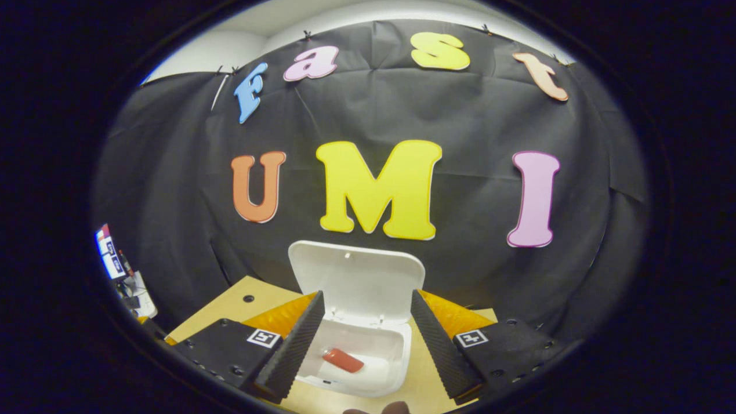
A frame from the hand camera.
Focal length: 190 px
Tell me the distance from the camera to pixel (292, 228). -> Seen from the camera, pixel (292, 228) lies at a depth of 57.1 cm.
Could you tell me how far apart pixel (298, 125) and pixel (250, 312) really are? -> From pixel (298, 125) to pixel (250, 312) it is 76.4 cm.
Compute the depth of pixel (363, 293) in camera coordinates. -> In camera coordinates, pixel (363, 293) has a depth of 23.3 cm.
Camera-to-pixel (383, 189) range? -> The scene depth at pixel (383, 189) is 47.4 cm.
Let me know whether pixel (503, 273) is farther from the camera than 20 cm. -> yep
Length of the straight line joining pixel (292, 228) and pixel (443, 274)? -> Pixel (443, 274) lies at a distance from pixel (292, 228) of about 49.6 cm.
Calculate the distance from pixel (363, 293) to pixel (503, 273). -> The real-world distance between pixel (363, 293) and pixel (503, 273) is approximately 45.9 cm.
